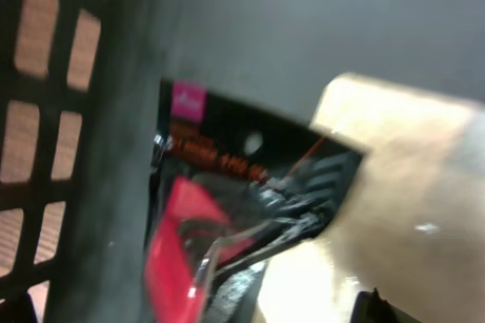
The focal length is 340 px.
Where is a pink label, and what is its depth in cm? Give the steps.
Position in the image: (188, 95)
Edges: (186, 117), (190, 84)
Apparent span = sqrt((190 - 186)**2 + (117 - 84)**2) = 33 px
Physical span ~ 1.3 cm
Distance = focal length * physical span / apparent span = 340 * 1.3 / 33 = 13.4 cm
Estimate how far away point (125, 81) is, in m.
0.148
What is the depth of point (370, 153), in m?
0.124
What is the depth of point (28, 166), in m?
0.117
